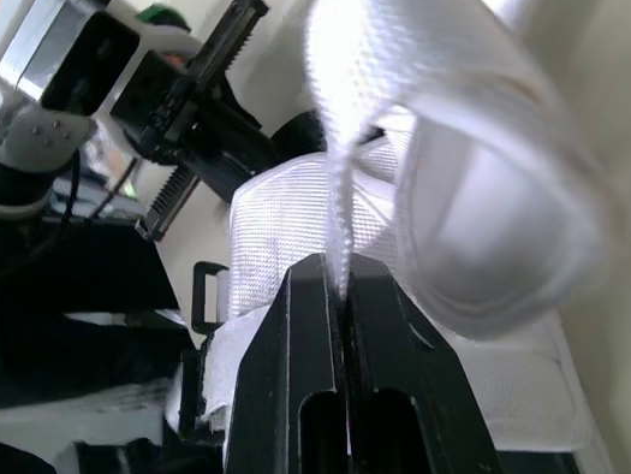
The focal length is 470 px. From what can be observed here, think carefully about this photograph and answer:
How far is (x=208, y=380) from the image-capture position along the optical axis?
0.428 ft

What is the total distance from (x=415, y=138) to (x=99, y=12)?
13.6 centimetres

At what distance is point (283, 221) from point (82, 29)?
0.332 feet

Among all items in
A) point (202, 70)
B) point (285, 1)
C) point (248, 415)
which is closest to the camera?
point (248, 415)

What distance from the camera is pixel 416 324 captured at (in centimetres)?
7.3

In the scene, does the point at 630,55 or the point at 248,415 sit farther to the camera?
the point at 630,55

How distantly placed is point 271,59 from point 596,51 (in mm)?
169

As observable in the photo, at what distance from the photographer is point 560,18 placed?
144mm

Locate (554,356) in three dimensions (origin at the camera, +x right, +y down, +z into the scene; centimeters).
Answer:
(5.6, 2.8, 11.1)

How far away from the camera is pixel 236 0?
7.50 inches

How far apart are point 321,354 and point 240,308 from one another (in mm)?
95

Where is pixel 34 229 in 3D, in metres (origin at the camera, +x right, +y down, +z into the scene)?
(-0.204, -0.006, 0.333)

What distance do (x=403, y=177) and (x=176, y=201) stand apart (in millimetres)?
158

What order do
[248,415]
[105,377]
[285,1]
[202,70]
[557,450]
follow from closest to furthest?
[248,415]
[557,450]
[202,70]
[285,1]
[105,377]

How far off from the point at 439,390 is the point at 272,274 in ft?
0.329

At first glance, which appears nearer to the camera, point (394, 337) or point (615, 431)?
point (394, 337)

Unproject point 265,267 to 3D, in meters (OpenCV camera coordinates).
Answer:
(-0.017, 0.010, 0.161)

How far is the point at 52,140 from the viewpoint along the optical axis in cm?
27.1

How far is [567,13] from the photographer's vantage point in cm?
14.3

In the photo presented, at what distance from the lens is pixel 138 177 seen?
347mm

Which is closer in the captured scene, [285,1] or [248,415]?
[248,415]

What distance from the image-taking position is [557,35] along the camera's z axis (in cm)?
14.4

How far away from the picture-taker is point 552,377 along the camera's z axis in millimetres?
109
